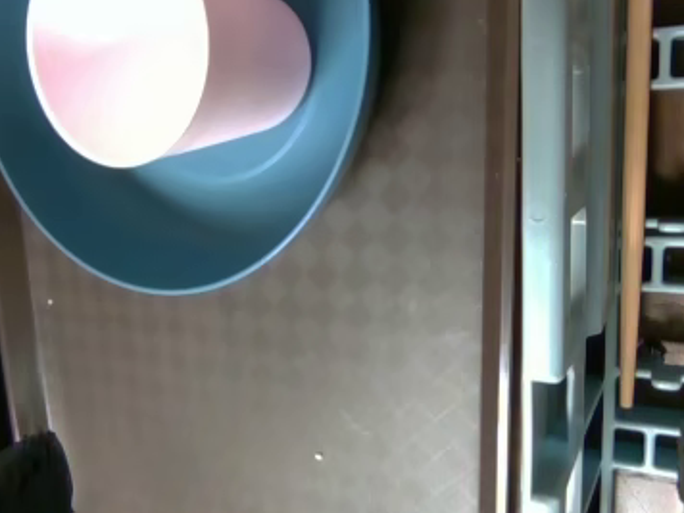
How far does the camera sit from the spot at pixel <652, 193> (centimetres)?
20.8 centimetres.
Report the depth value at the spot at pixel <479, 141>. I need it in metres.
0.237 metres.
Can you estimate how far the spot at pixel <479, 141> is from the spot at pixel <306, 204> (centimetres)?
7.1 centimetres.
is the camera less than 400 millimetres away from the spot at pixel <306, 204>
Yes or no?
Yes.
